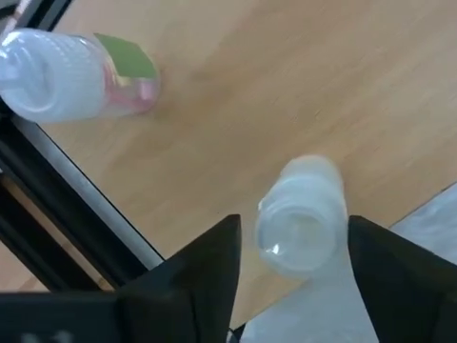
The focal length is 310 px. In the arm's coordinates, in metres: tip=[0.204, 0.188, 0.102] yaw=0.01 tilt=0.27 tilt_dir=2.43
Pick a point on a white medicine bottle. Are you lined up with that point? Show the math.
White medicine bottle: at (300, 218)
Going straight down, the gripper lands at: (296, 228)
Error right in the picture ≈ 0.002 m
Error up in the picture ≈ 0.005 m
Picture right, in the arm's axes = (cos(yaw), sin(yaw)) = (cos(0.01), sin(0.01)) = (1.000, 0.010)
Picture up, in the arm's axes = (-sin(yaw), cos(yaw)) = (-0.010, 1.000)
Move = error right × picture right + error up × picture up = 0.002 × (1.000, 0.010) + 0.005 × (-0.010, 1.000) = (0.002, 0.005) m
New position = tip + move = (0.204, 0.188) + (0.002, 0.005) = (0.206, 0.193) m
Distance to move = √(0.002² + 0.005²) = 0.005 m
Lined up (within 0.02 m)? 0.005 < 0.02, so yes
